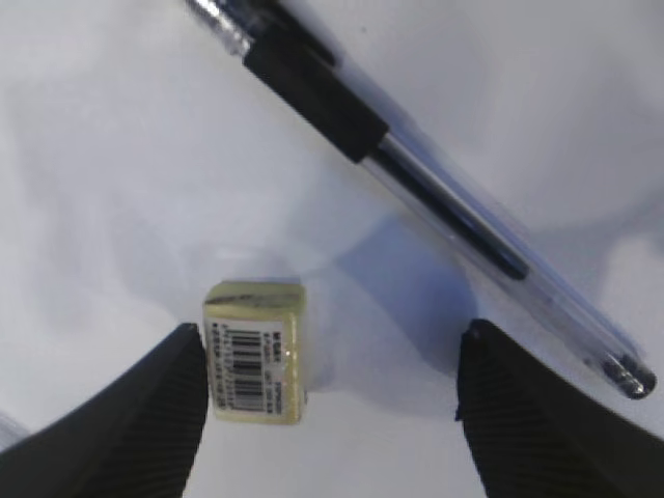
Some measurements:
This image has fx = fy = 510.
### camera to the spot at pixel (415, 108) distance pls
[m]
0.106

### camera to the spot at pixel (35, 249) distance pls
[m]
0.130

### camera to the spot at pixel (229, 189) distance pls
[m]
0.118

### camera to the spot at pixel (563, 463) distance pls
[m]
0.070

